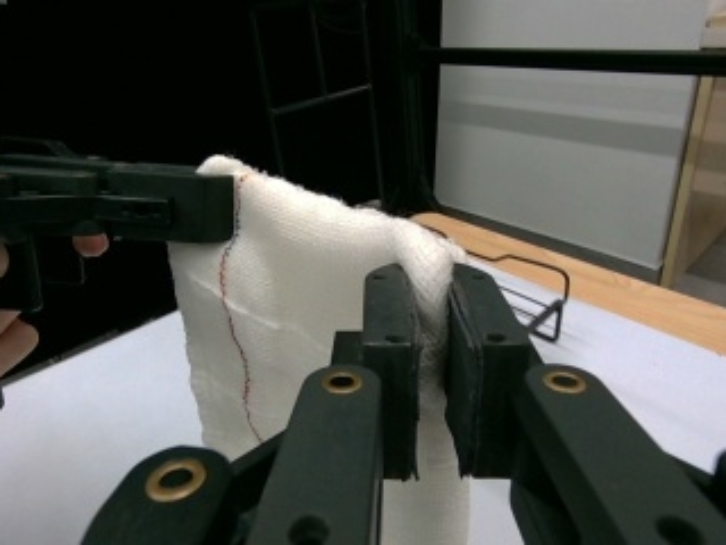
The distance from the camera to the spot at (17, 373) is 1.34 metres.
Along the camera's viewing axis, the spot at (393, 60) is 1.40 metres out.
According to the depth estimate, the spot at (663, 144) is 1.24 metres from the camera.
